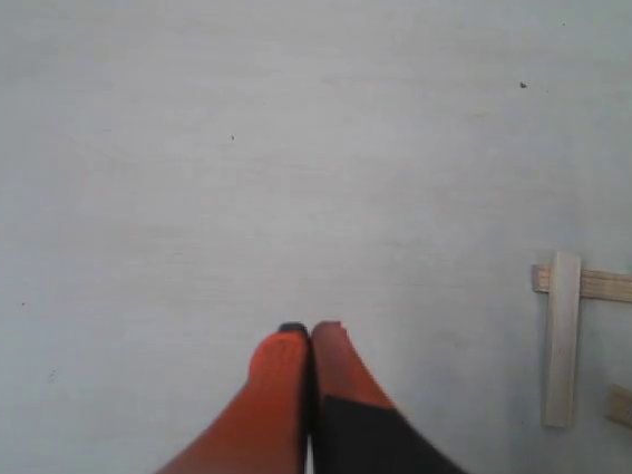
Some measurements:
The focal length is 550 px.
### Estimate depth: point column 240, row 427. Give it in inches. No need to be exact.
3in

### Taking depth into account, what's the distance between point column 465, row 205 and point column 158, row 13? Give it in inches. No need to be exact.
10in

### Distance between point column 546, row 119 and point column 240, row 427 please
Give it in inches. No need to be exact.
16in

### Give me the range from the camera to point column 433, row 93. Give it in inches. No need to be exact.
16in

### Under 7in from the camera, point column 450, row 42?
no

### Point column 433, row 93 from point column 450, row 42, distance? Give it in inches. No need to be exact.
2in

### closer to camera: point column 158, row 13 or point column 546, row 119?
point column 158, row 13

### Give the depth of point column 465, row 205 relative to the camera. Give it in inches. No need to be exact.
15in

